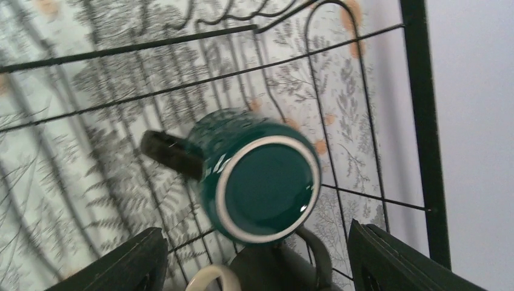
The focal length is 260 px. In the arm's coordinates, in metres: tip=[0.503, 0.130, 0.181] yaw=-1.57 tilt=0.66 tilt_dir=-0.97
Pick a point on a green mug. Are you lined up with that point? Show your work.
Green mug: at (246, 159)
Where the gripper would land if it went straight down: (205, 199)
Offset right in the image: about 0.023 m
Offset up in the image: about 0.022 m
Image right, in the arm's axes = (cos(yaw), sin(yaw)) = (cos(-1.57), sin(-1.57)) = (0.001, -1.000)
Image up, in the arm's axes = (-sin(yaw), cos(yaw)) = (1.000, 0.001)
Move = offset right * image right + offset up * image up = 0.023 * (0.001, -1.000) + 0.022 * (1.000, 0.001) = (0.022, -0.023) m
Target = tip + move = (0.503, 0.130) + (0.022, -0.023) = (0.525, 0.107) m
Distance to move = sqrt(0.022^2 + (-0.023)^2) = 0.032 m
Lined up (within 0.02 m)? 0.032 >= 0.02, so no
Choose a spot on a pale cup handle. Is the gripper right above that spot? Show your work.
Pale cup handle: at (213, 272)
Where the gripper would land if it went straight down: (205, 199)
Offset right in the image: about 0.022 m
Offset up in the image: about -0.078 m
Image right, in the arm's axes = (cos(yaw), sin(yaw)) = (cos(-1.57), sin(-1.57)) = (0.001, -1.000)
Image up, in the arm's axes = (-sin(yaw), cos(yaw)) = (1.000, 0.001)
Move = offset right * image right + offset up * image up = 0.022 * (0.001, -1.000) + (-0.078) * (1.000, 0.001) = (-0.078, -0.022) m
Target = tip + move = (0.503, 0.130) + (-0.078, -0.022) = (0.425, 0.108) m
Distance to move = sqrt((-0.078)^2 + (-0.022)^2) = 0.081 m
Lined up (within 0.02 m)? 0.081 >= 0.02, so no
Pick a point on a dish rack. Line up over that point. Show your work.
Dish rack: at (413, 25)
Where the gripper would land if it went straight down: (205, 199)
Offset right in the image: about 0.116 m
Offset up in the image: about 0.100 m
Image right, in the arm's axes = (cos(yaw), sin(yaw)) = (cos(-1.57), sin(-1.57)) = (0.001, -1.000)
Image up, in the arm's axes = (-sin(yaw), cos(yaw)) = (1.000, 0.001)
Move = offset right * image right + offset up * image up = 0.116 * (0.001, -1.000) + 0.100 * (1.000, 0.001) = (0.100, -0.116) m
Target = tip + move = (0.503, 0.130) + (0.100, -0.116) = (0.603, 0.014) m
Distance to move = sqrt(0.100^2 + (-0.116)^2) = 0.153 m
Lined up before moving (within 0.02 m)? 0.153 >= 0.02, so no
